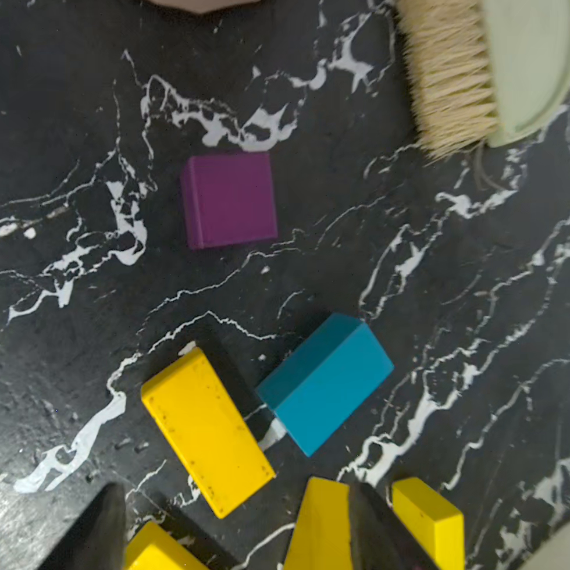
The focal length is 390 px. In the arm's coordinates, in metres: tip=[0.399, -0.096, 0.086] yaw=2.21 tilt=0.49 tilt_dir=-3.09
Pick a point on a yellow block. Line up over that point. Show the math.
Yellow block: pixel (187, 401)
Going straight down, the gripper lands at: (196, 410)
Error right in the image ≈ -0.003 m
Error up in the image ≈ 0.004 m
Image right, in the arm's axes = (cos(yaw), sin(yaw)) = (cos(2.21), sin(2.21)) = (-0.597, 0.803)
Image up, in the arm's axes = (-sin(yaw), cos(yaw)) = (-0.803, -0.597)
Move = error right × image right + error up × image up = -0.003 × (-0.597, 0.803) + 0.004 × (-0.803, -0.597) = (-0.001, -0.005) m
Goal = tip + move = (0.399, -0.096) + (-0.001, -0.005) = (0.398, -0.101) m
Distance to move = √((-0.001)² + (-0.005)²) = 0.005 m
Lined up to begin with (within 0.02 m)? 0.005 < 0.02, so yes
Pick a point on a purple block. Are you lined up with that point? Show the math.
Purple block: pixel (225, 183)
Going straight down, the gripper lands at: (196, 410)
Error right in the image ≈ 0.008 m
Error up in the image ≈ 0.080 m
Image right, in the arm's axes = (cos(yaw), sin(yaw)) = (cos(2.21), sin(2.21)) = (-0.597, 0.803)
Image up, in the arm's axes = (-sin(yaw), cos(yaw)) = (-0.803, -0.597)
Move = error right × image right + error up × image up = 0.008 × (-0.597, 0.803) + 0.080 × (-0.803, -0.597) = (-0.069, -0.041) m
Goal = tip + move = (0.399, -0.096) + (-0.069, -0.041) = (0.330, -0.137) m
Distance to move = √((-0.069)² + (-0.041)²) = 0.080 m
Lined up (within 0.02 m)? 0.080 ≥ 0.02, so no
